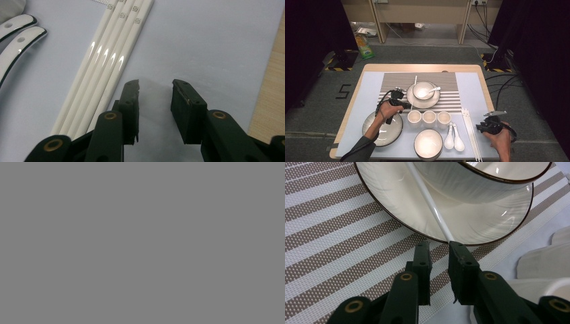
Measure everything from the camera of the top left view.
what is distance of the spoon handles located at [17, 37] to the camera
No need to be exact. 12 centimeters
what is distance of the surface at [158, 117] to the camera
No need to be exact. 11 centimeters
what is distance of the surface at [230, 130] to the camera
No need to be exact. 6 centimeters
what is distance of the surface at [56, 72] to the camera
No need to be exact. 12 centimeters
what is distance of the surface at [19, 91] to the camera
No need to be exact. 12 centimeters
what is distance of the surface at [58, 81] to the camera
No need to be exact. 12 centimeters
